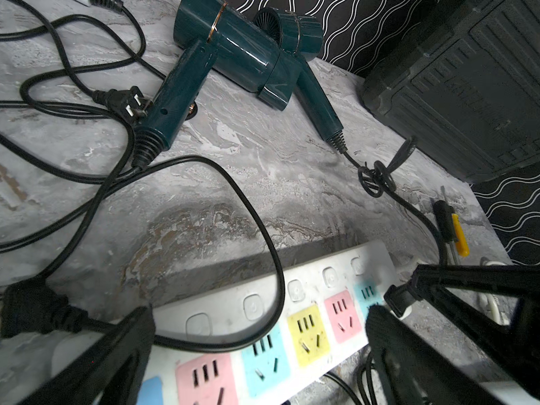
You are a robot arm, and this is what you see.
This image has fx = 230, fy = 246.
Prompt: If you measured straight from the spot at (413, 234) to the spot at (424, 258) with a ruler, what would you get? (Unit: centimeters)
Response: 3.6 cm

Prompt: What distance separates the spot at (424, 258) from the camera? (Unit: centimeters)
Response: 36.2 cm

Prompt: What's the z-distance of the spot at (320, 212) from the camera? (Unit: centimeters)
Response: 29.0 cm

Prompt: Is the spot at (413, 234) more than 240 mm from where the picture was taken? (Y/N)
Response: Y

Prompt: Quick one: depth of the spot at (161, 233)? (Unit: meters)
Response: 0.187 m

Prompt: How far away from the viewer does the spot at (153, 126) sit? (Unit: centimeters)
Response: 18.2 cm

